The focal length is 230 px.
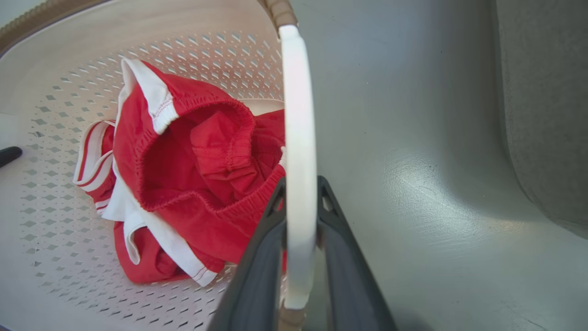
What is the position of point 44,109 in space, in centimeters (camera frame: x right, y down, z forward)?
(-23.1, -5.1, 19.5)

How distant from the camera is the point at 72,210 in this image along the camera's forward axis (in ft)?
0.74

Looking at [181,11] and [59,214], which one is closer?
[181,11]

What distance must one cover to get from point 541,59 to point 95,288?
1.318 ft

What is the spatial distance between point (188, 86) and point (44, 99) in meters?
0.14

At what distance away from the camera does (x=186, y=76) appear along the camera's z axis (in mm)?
203

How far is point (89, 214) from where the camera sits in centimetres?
23.3

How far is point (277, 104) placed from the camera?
234mm

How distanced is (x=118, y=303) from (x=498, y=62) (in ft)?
1.31

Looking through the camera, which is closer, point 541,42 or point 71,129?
point 541,42

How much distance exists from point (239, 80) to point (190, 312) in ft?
0.66

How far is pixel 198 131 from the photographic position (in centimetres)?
17.8

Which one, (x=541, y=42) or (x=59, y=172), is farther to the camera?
(x=59, y=172)

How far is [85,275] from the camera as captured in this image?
0.21 meters

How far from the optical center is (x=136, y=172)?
0.17 m

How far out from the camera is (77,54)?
0.553ft

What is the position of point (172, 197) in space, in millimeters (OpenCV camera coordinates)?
(-101, 28, 184)

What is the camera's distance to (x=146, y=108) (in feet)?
0.55

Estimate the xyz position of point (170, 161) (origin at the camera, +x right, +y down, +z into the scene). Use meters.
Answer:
(-0.105, -0.003, 0.189)

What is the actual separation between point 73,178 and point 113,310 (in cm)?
14.3
